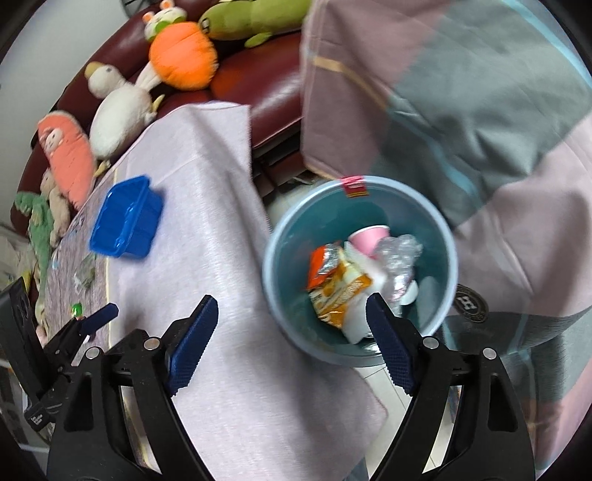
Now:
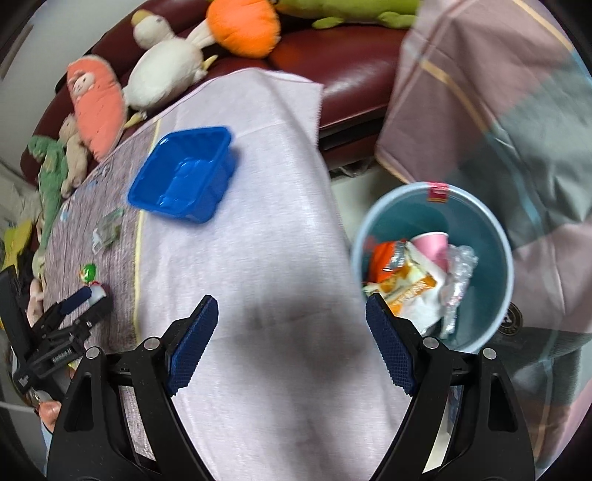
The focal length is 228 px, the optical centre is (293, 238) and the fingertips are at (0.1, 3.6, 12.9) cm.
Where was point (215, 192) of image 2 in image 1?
[145, 231]
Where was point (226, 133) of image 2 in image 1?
[145, 181]
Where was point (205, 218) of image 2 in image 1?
[144, 253]
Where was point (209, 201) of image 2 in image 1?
[142, 239]
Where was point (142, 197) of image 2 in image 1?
[101, 243]
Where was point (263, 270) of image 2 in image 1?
[181, 291]
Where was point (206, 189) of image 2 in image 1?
[134, 230]
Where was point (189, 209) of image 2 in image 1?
[122, 249]
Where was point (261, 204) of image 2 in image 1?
[178, 235]
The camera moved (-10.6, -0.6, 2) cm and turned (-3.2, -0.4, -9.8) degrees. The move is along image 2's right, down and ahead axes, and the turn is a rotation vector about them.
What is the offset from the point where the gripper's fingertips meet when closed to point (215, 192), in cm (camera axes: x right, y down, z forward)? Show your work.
Same point in image 1: (145, 231)
Lens distortion: too large to triangulate
Estimated depth ≈ 24.4 cm
Right of the camera ≈ -8.8 cm
Down from the camera ≈ -5.2 cm
From the fingertips = (right, down, depth) − fingertips = (-8.8, -5.2, 24.4) − (0.1, 3.6, 12.9) = (-8.9, -8.8, 11.5) cm
Would closing now pinch that exact spot? no
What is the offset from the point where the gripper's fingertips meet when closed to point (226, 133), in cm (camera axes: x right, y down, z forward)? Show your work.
Same point in image 1: (145, 181)
Lens distortion: too large to triangulate
Estimated depth ≈ 23.0 cm
Right of the camera ≈ -7.5 cm
Down from the camera ≈ -11.8 cm
From the fingertips = (right, down, depth) − fingertips = (-7.5, -11.8, 23.0) − (0.1, 3.6, 12.9) = (-7.6, -15.4, 10.1) cm
Would closing now pinch that exact spot? no
